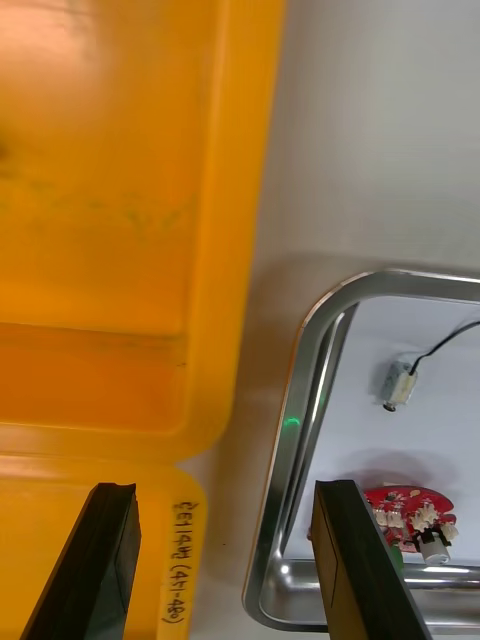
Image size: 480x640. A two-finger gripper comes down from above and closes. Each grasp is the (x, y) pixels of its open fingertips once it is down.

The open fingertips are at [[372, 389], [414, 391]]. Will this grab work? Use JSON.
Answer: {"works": true}

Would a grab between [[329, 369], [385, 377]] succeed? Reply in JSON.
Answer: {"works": false, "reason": "misses"}

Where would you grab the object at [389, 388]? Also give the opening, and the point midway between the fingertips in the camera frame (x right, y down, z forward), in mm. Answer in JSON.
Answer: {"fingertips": [[367, 382], [420, 391]], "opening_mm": 33, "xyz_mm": [91, 42, 217]}

